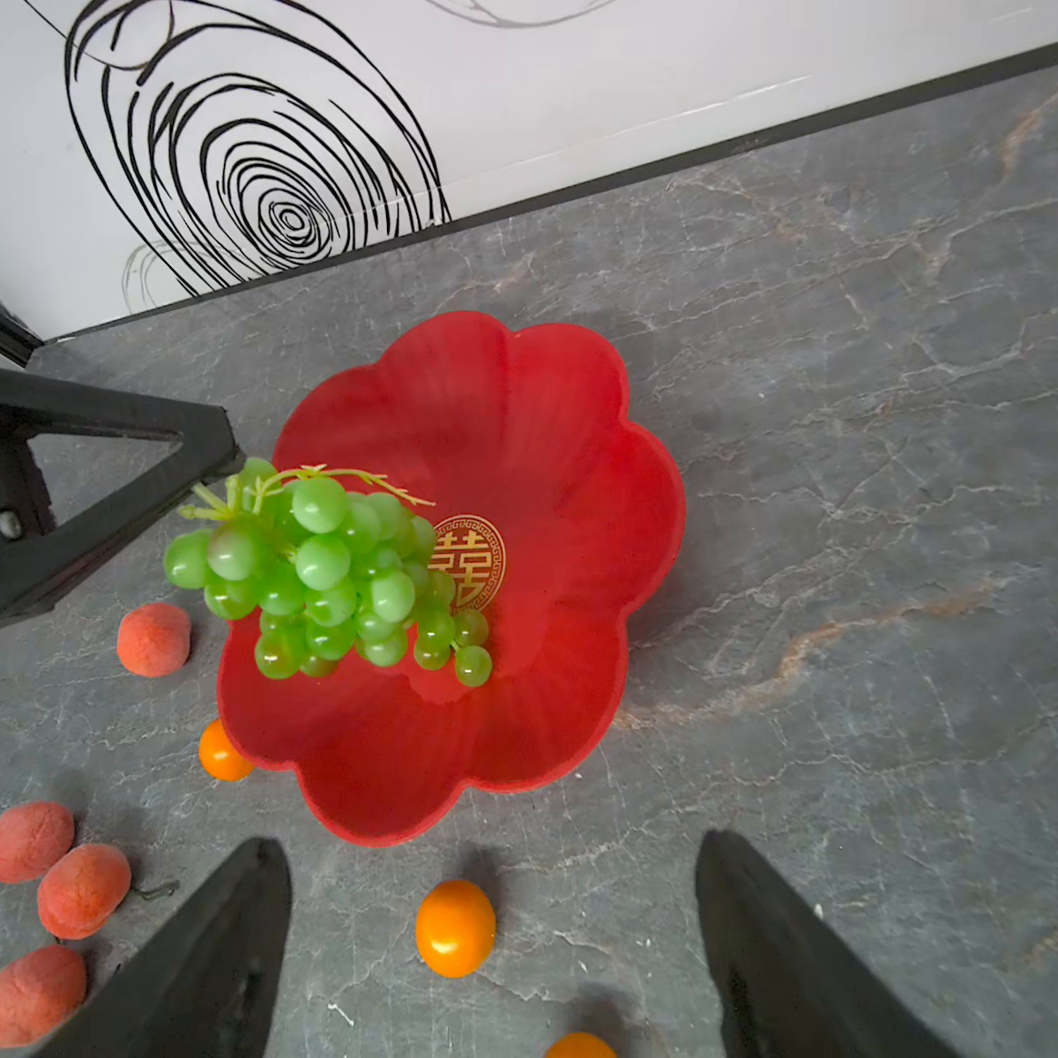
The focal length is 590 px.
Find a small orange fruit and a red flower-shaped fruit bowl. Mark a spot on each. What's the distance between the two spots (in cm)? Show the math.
Small orange fruit: at (458, 916), depth ≈ 23.8 cm
Red flower-shaped fruit bowl: at (487, 413), depth ≈ 34.4 cm
Offset across the image ≈ 20.8 cm
Depth offset = 34.4 − 23.8 = 10.6 cm
Distance = √(offset across the image² + depth offset²) = √(20.8² + 10.6²) = 23.3 cm
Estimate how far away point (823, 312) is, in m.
0.303
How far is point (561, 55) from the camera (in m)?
0.380
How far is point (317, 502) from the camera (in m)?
0.197
